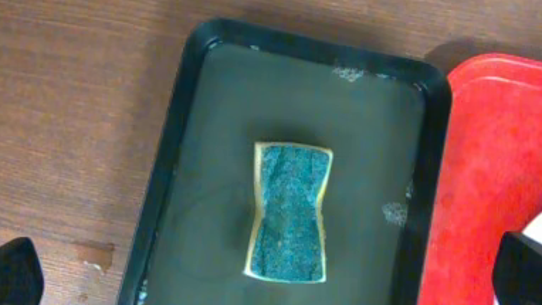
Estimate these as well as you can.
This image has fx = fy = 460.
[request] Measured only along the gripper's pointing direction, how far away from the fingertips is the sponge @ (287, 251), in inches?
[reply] Roughly 6.3 in.
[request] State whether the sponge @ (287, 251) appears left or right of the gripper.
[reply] My answer: right.
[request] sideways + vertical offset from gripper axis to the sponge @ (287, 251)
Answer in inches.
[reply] It's 0.5 in right and 6.1 in down.
